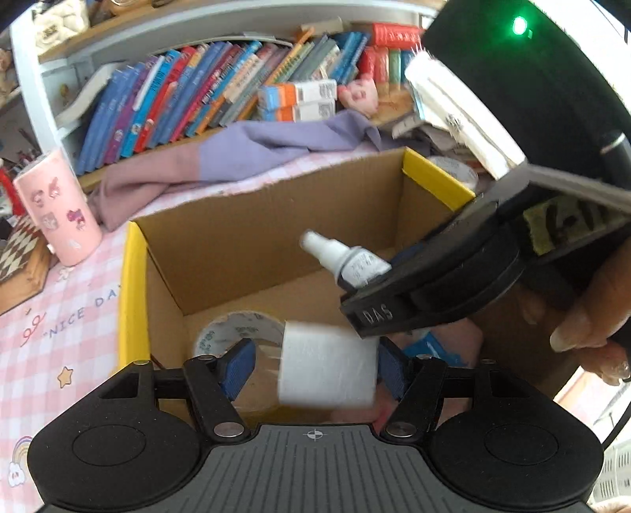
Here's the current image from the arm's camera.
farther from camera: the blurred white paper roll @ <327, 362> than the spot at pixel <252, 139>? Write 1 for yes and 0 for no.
0
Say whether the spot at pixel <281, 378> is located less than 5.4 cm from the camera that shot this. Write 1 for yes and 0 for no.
0
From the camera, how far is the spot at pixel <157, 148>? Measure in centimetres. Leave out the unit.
50.1
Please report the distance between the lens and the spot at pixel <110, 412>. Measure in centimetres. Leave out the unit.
5.6
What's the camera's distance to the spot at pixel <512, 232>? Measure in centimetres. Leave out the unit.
6.9
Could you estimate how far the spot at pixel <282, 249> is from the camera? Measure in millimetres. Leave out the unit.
261
